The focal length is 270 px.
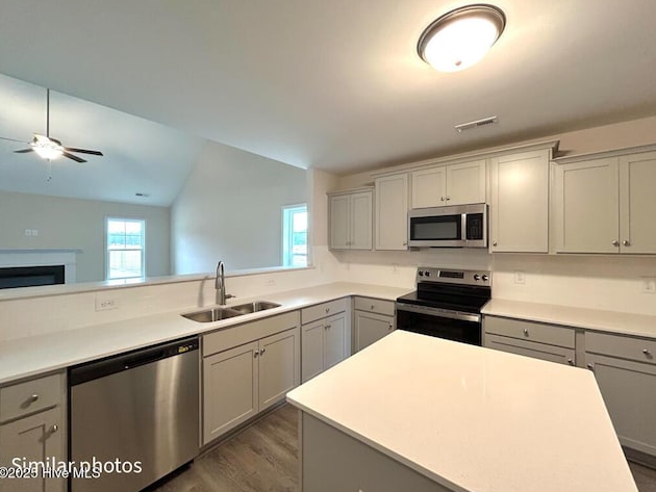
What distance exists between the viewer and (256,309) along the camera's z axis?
2.51 m

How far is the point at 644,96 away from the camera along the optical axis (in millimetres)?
1752

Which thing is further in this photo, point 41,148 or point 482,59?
point 41,148

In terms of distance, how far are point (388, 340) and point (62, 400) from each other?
158cm

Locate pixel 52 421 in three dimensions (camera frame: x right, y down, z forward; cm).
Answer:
(-124, 79, 121)

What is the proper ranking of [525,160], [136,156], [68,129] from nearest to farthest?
[525,160], [68,129], [136,156]

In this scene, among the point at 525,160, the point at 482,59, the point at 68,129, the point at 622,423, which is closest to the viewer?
the point at 482,59

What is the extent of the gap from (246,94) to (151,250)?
691cm

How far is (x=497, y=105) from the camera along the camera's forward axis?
6.16ft

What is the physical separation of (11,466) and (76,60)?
1945mm

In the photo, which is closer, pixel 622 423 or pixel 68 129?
pixel 622 423

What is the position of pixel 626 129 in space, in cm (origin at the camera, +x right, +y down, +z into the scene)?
(232, -91, 210)

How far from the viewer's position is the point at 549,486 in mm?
583

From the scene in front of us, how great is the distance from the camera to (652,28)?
47.6 inches

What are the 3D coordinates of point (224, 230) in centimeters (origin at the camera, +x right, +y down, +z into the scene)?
(-221, -34, 572)

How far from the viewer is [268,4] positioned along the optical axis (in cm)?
111

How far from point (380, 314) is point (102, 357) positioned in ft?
7.29

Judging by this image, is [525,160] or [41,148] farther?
[41,148]

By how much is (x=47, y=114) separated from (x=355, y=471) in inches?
225

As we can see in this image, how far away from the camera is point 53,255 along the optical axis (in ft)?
18.5

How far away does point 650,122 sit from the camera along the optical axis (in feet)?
6.64

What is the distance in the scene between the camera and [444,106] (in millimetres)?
1905

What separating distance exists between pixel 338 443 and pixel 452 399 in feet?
1.32
